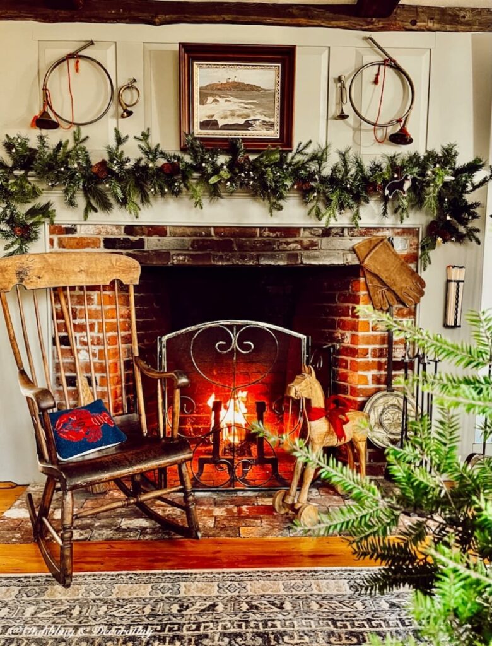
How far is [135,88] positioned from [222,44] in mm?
471

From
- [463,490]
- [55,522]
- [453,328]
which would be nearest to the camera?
[463,490]

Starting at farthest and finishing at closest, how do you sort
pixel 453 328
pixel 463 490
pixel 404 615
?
pixel 453 328, pixel 404 615, pixel 463 490

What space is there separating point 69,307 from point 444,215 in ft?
6.12

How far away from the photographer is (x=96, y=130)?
2406mm

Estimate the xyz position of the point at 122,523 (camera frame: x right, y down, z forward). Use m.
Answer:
(-0.55, 0.89, 2.16)

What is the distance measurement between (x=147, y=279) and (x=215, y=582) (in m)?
1.56

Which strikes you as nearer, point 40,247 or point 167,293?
point 40,247

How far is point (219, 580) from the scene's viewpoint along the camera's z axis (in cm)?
175

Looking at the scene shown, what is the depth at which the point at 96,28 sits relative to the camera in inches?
93.5

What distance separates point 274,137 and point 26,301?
1.49 meters

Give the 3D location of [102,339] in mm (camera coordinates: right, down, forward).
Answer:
(-729, 82, 2492)

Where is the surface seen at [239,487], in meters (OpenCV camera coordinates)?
(-0.03, 0.83, 2.47)

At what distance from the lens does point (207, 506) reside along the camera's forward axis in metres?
2.33

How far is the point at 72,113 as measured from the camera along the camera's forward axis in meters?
2.40

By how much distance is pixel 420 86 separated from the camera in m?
2.45

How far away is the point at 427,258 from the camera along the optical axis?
249cm

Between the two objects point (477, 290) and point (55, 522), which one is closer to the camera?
point (55, 522)

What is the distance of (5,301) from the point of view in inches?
78.2

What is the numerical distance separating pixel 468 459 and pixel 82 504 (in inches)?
69.5

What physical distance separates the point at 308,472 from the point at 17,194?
1879mm

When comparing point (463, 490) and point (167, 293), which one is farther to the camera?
point (167, 293)

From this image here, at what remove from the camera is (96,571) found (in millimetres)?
1812
